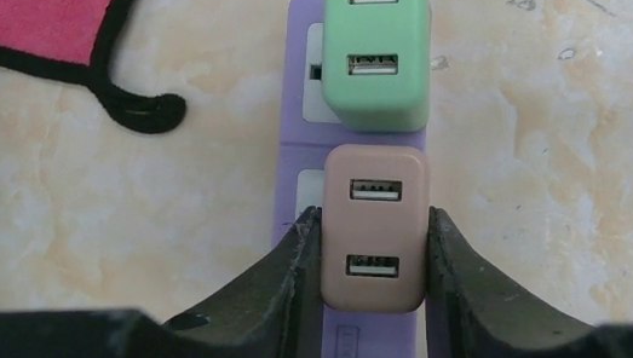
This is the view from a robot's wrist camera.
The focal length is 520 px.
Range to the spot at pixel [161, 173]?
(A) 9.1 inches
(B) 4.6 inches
(A)
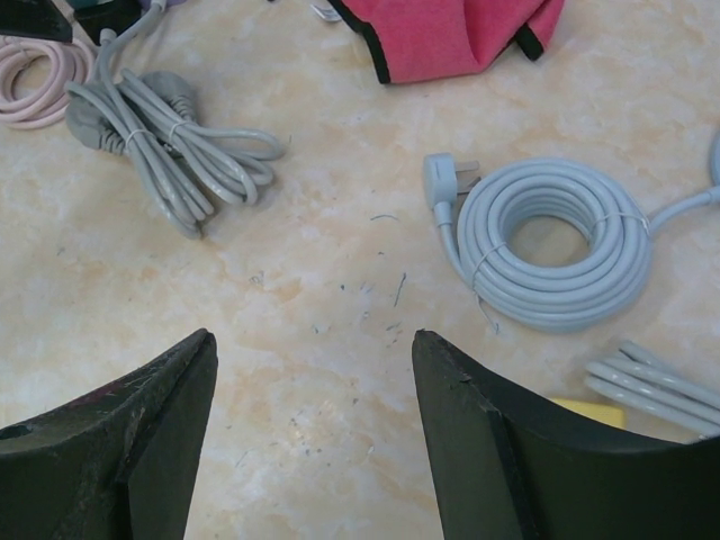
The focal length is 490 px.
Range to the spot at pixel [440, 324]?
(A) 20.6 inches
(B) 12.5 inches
(B)
